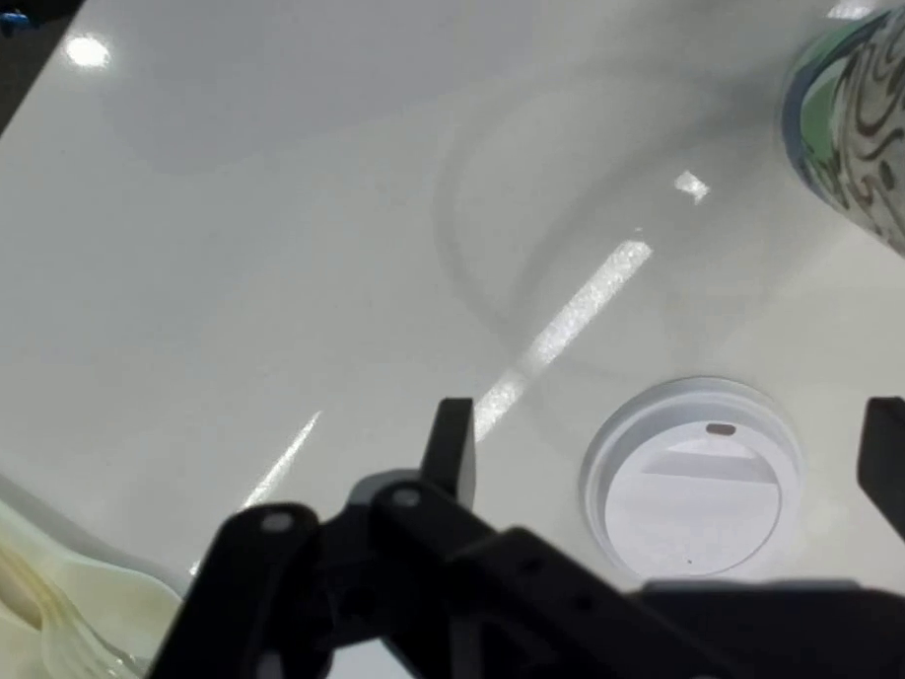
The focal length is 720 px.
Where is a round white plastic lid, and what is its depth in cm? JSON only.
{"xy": [692, 475], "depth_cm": 29.3}
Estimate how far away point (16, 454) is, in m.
0.281
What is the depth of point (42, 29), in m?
1.020
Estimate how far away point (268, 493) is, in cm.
29.1
